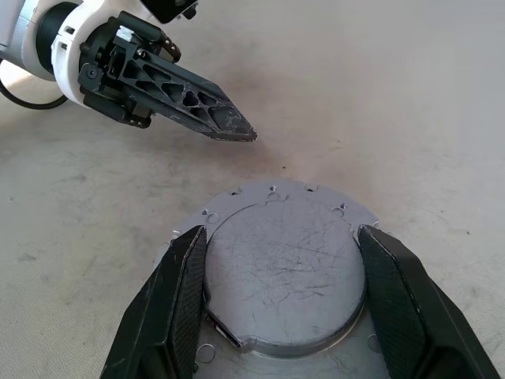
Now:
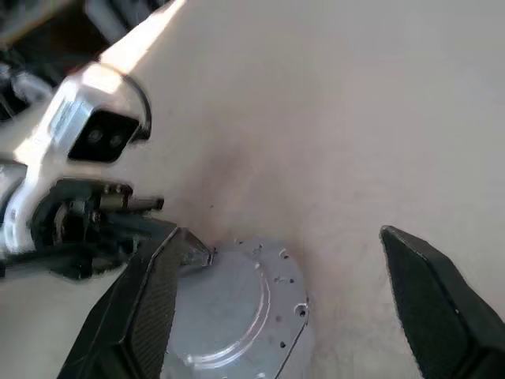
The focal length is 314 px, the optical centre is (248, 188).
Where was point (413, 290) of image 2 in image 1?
on the gripper
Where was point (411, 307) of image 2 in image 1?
on the gripper
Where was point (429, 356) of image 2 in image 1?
on the gripper
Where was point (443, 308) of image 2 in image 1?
on the gripper
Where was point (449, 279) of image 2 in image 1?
on the gripper
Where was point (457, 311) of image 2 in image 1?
on the gripper
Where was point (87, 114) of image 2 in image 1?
out of view
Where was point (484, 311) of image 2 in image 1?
on the gripper
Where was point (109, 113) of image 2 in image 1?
out of view
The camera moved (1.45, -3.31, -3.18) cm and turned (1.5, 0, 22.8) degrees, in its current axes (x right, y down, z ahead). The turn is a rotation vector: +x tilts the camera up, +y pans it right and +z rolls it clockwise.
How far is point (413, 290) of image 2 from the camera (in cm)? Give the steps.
In image 1: it moves with the camera, so can't triangulate
Estimated depth ≈ 8.0 cm
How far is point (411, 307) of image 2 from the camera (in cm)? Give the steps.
In image 1: it moves with the camera, so can't triangulate
Estimated depth ≈ 8.0 cm
